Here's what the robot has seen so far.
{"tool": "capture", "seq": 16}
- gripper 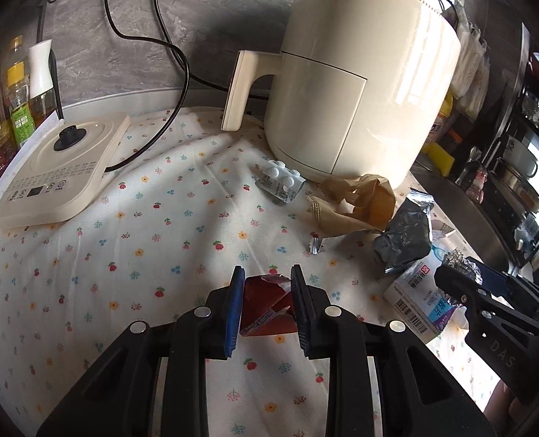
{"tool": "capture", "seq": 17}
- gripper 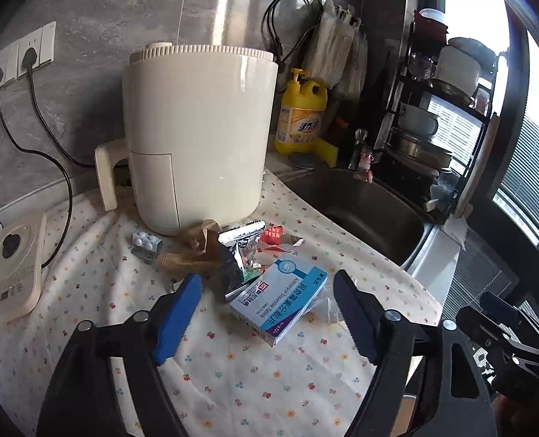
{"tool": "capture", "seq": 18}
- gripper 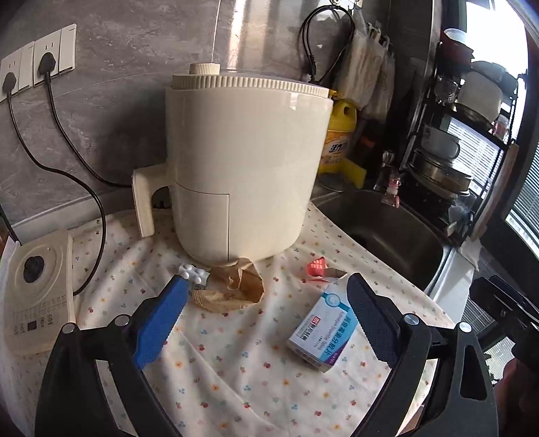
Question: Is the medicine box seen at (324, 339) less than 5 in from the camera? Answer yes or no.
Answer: no

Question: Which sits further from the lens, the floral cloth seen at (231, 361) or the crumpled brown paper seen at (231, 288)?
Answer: crumpled brown paper

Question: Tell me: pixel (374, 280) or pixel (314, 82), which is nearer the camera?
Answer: pixel (374, 280)

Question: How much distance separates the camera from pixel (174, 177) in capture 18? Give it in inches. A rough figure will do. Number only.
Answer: 9

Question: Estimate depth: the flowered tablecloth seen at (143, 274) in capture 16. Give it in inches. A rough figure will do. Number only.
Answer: 5

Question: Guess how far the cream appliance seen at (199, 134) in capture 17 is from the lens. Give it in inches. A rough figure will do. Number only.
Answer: 8

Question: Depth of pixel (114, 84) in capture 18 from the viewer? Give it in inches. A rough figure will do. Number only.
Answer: 9

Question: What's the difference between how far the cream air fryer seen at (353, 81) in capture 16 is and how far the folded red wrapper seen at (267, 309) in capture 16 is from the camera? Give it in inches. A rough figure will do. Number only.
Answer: 2

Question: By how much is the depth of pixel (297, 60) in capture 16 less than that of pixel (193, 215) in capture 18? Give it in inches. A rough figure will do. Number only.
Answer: 3

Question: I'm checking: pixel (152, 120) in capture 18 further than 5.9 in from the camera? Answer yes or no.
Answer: yes

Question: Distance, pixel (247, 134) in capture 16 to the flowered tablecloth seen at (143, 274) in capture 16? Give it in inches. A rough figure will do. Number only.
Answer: 9

